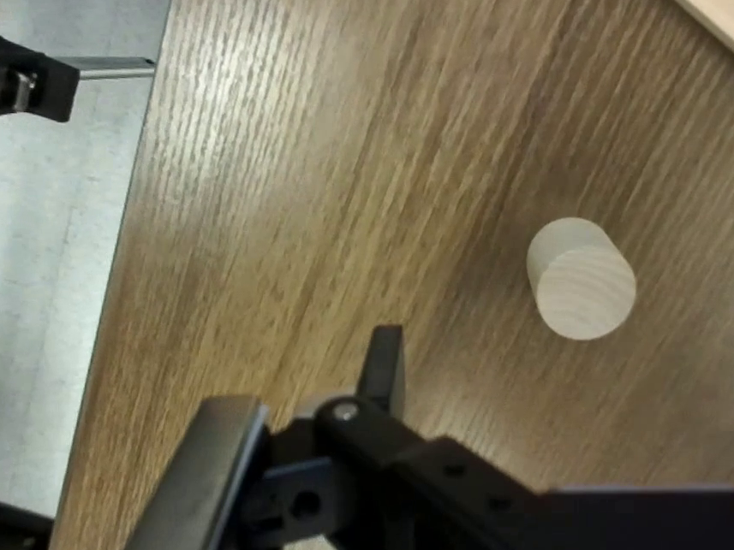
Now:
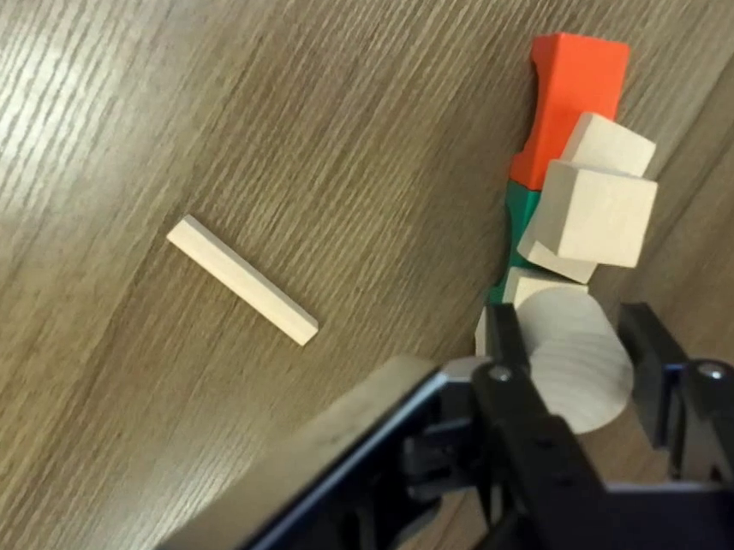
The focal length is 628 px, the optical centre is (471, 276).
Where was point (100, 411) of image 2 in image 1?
[520, 229]
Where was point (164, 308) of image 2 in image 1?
[601, 70]
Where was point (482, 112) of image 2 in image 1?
out of view
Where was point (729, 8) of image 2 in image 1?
out of view
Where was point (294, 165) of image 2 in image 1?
out of view
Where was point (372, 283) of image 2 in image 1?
out of view
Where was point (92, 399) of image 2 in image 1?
[511, 212]
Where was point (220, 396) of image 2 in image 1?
[668, 199]
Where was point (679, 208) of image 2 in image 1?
out of view
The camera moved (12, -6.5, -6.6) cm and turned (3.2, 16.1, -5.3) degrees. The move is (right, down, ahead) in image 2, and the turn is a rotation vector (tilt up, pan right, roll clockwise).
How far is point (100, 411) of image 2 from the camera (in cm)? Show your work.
In image 1: (520, 229)
Lens distortion: small
With the camera's turn undone = (520, 229) rotated by (-3.2, -16.1, 5.3) degrees = (345, 260)
Parallax in x = 345 - 100 = 245 px
Pixels from centre = 345 - 471 = -126 px
Depth = (focal length * move right - pixels from centre * move ahead) / parallax = (628 * 12 - (-126) * (-6.6)) / 245 = (7536 - 831.6) / 245 = 6704.4 / 245 = 27.4 cm
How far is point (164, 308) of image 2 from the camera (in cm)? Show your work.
In image 1: (601, 70)
Lens distortion: small
With the camera's turn undone = (601, 70) rotated by (-3.2, -16.1, 5.3) degrees = (438, 117)
Parallax in x = 438 - 164 = 274 px
Pixels from centre = 438 - 471 = -33 px
Depth = (focal length * move right - pixels from centre * move ahead) / parallax = (628 * 12 - (-33) * (-6.6)) / 274 = (7536 - 217.8) / 274 = 7318.2 / 274 = 26.7 cm
